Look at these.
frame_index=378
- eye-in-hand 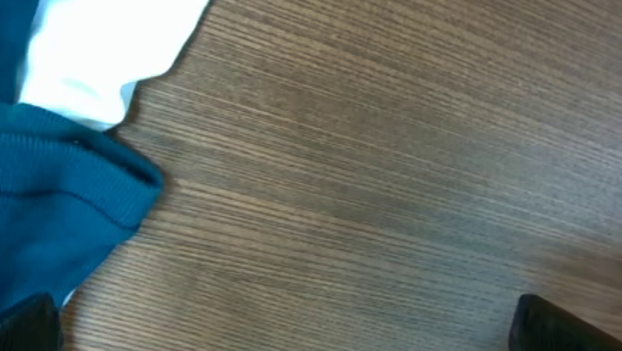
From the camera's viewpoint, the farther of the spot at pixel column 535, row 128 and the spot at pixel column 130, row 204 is the spot at pixel column 535, row 128.
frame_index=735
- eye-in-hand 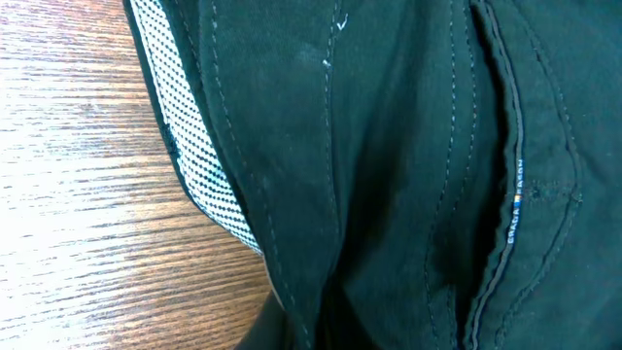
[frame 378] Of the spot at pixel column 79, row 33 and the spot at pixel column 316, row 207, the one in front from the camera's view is the spot at pixel column 79, row 33.
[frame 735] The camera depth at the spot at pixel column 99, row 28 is 101 mm.
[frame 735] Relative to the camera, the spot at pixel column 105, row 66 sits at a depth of 101 mm.
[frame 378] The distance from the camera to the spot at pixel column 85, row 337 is 185 mm.
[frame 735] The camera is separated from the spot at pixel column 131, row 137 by 103 mm.
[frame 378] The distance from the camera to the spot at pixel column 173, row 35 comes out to 173 mm.
